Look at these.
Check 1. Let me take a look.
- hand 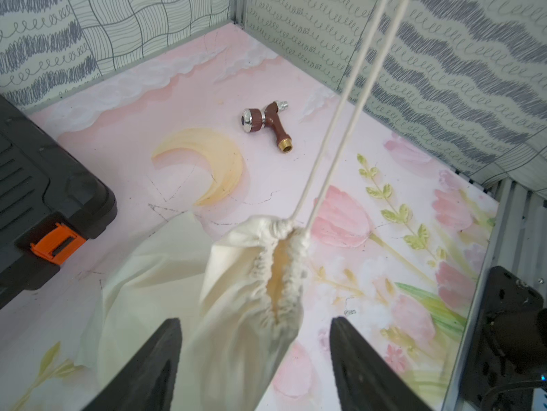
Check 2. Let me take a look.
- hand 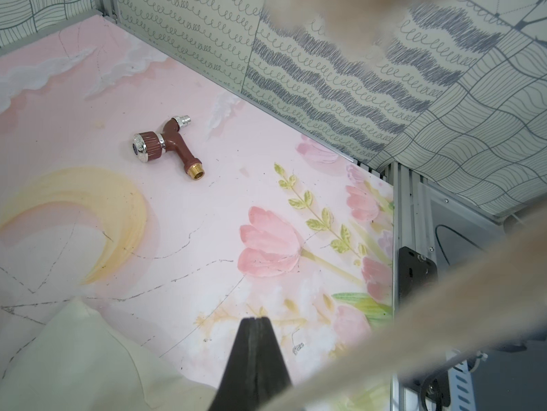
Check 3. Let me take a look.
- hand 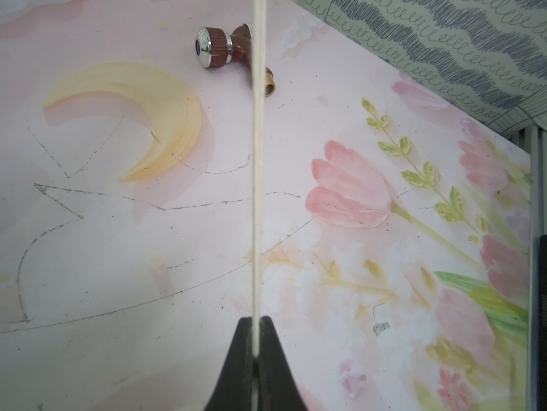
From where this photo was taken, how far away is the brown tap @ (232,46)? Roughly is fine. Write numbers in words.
twenty-seven centimetres
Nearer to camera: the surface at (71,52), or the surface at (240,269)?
the surface at (240,269)
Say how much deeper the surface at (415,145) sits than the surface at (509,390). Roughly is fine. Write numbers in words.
ten centimetres
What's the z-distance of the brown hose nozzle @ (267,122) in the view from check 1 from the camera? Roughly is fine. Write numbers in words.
forty-three centimetres
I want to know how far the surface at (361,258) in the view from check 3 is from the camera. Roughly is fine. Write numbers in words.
twenty-three centimetres
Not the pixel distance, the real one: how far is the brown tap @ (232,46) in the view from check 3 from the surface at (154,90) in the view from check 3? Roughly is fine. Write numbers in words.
eleven centimetres
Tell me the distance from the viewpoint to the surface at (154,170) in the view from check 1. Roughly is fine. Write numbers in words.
thirty-six centimetres
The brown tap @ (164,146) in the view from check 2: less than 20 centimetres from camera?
no
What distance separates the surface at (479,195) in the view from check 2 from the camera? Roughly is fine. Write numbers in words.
fifty-eight centimetres
